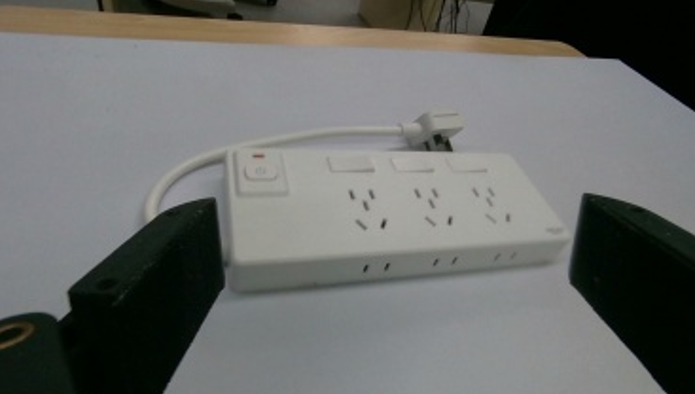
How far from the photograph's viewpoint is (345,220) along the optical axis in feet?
0.755

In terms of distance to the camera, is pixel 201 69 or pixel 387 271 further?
pixel 201 69

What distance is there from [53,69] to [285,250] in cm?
24.6

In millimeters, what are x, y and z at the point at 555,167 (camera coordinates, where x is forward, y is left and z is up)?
(366, -188, 27)

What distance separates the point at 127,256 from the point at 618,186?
16.23 inches

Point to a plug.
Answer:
(434,125)

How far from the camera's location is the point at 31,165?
0.791ft

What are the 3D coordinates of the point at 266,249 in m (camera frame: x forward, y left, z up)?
(0.206, 0.040, -0.026)

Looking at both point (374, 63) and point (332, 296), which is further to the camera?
point (374, 63)

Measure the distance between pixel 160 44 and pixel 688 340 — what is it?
1.320ft

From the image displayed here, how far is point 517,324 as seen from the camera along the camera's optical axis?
0.237 meters

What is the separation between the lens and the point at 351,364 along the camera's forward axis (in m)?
0.199

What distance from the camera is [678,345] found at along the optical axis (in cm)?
6.9

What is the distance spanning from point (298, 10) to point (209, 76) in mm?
1887

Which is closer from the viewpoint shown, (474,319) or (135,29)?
(474,319)

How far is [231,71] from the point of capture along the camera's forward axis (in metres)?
0.357

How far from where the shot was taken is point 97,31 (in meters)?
0.392

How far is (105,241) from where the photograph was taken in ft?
0.712
